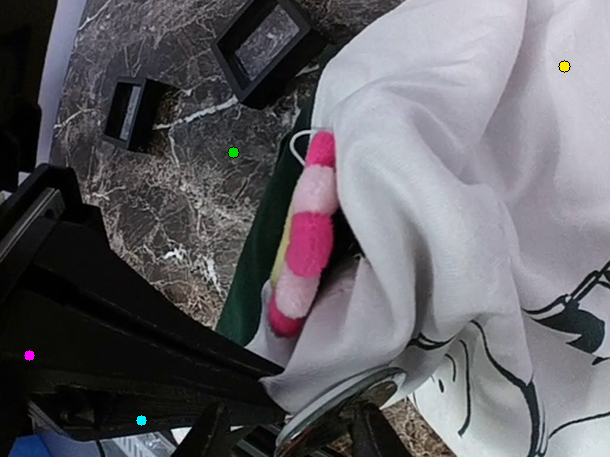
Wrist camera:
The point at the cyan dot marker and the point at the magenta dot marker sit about 4.8 cm from each other.
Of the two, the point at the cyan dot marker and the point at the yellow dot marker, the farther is the point at the yellow dot marker.
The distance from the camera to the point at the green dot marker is 28.2 cm.
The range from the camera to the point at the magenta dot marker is 7.7 cm.
